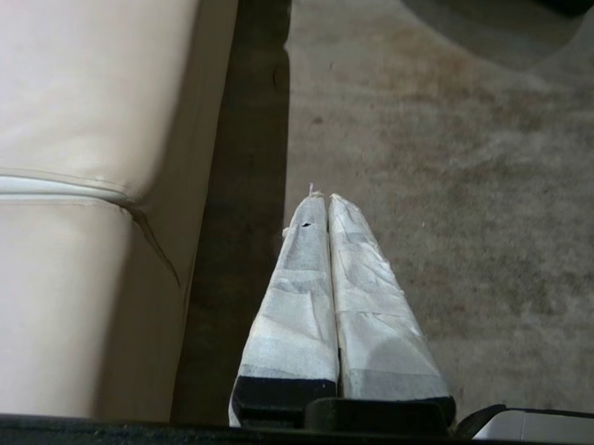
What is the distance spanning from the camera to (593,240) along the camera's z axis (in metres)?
0.808

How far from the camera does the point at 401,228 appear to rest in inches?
31.67

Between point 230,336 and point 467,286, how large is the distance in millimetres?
443

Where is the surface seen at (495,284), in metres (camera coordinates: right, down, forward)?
(0.370, 0.117, 0.754)

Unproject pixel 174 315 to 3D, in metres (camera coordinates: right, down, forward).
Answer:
(-0.152, 0.116, 0.493)

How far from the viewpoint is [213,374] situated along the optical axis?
0.657 meters

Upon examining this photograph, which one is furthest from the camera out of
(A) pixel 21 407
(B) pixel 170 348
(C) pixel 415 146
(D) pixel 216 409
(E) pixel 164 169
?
(C) pixel 415 146

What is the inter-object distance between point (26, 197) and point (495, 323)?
0.728 meters

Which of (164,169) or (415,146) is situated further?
(415,146)

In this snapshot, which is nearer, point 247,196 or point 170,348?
point 170,348

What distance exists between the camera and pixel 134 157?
13.92 inches

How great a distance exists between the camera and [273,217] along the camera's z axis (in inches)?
31.64

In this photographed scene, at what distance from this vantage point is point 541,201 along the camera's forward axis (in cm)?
84.7

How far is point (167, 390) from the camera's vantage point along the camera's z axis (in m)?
0.468

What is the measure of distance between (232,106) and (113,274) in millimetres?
710

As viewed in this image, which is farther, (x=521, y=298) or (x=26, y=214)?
(x=521, y=298)

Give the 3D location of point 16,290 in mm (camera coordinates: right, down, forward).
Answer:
(-200, 48, 279)

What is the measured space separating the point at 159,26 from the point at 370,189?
0.533 meters

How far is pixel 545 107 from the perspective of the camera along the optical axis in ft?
3.214

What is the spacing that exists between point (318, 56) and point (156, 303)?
83.5 cm

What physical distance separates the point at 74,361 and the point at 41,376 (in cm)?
2.0

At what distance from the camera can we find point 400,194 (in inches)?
33.12

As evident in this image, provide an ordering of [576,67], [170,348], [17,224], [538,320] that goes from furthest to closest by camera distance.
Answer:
[576,67], [538,320], [170,348], [17,224]
